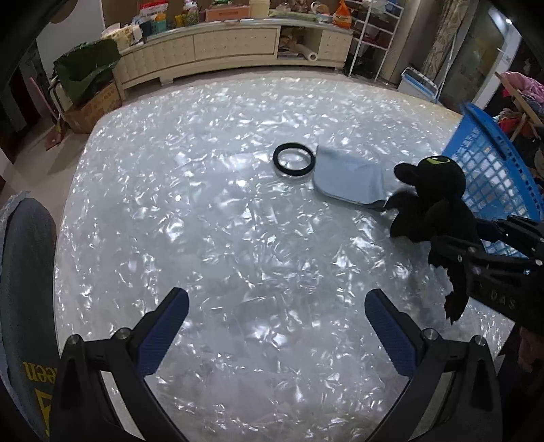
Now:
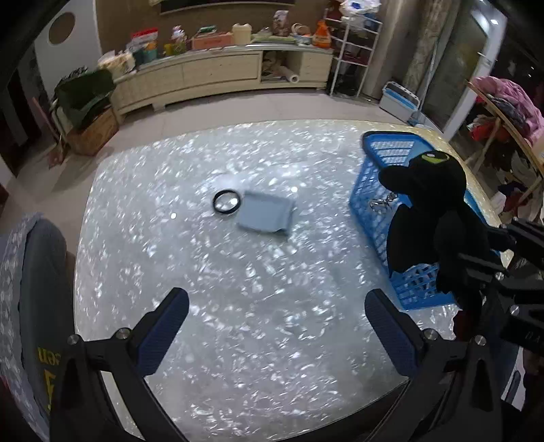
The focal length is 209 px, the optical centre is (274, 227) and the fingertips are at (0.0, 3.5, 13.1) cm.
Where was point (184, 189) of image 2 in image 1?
[223, 141]
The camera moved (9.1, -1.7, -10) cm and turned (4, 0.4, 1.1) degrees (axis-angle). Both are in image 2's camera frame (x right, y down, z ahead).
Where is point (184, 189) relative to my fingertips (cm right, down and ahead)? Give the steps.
In image 1: (223, 141)
Lens distortion: too large to triangulate
Depth ≈ 32.5 cm
Right of the camera ≈ -15.2 cm
Down from the camera ≈ -6.5 cm
Offset = (right, down, depth) − fingertips = (-15.2, -6.5, 32.5) − (0.0, 3.5, 13.1) = (-15.2, -10.0, 19.4) cm
Between the fingers? no
